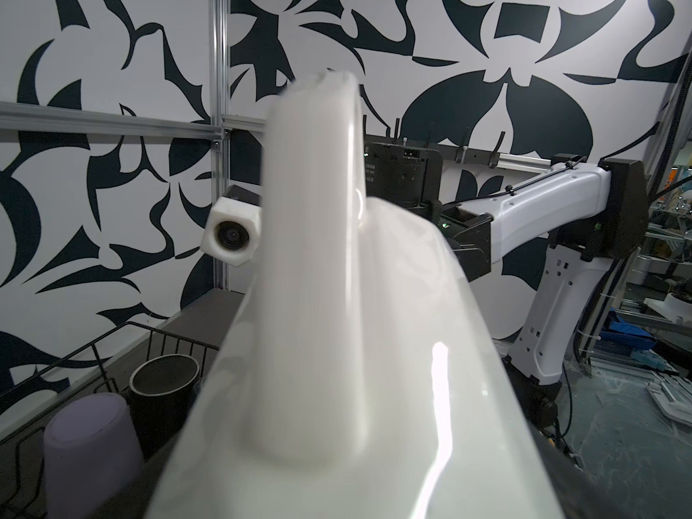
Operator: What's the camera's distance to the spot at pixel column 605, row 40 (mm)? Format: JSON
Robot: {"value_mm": 597}
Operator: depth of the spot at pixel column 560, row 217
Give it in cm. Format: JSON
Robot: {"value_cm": 33.1}
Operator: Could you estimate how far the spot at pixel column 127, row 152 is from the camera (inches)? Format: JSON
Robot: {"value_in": 22.8}
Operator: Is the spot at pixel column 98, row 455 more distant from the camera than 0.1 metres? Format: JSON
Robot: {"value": true}
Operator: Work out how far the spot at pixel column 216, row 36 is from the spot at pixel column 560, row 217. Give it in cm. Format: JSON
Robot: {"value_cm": 85.1}
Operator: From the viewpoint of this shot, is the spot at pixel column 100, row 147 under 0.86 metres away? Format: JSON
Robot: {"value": true}
